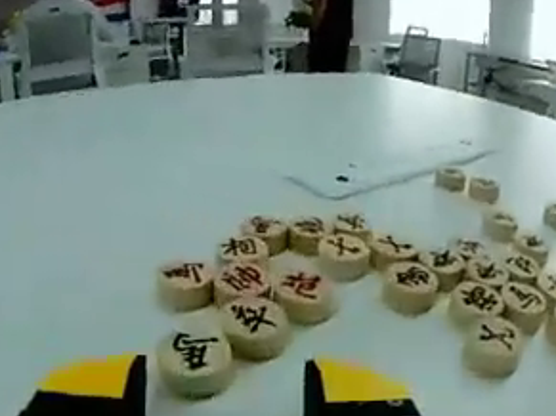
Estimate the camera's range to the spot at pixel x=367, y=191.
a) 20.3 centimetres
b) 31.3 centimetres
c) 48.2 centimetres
b) 31.3 centimetres
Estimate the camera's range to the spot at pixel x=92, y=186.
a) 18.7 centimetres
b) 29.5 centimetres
b) 29.5 centimetres
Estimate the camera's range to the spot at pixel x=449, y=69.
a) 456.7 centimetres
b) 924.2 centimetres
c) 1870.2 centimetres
a) 456.7 centimetres
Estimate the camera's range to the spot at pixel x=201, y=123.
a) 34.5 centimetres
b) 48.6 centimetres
b) 48.6 centimetres
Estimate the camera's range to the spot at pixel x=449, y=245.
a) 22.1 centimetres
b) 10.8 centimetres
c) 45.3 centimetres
a) 22.1 centimetres
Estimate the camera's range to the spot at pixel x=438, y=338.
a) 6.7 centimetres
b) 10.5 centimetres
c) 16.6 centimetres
c) 16.6 centimetres
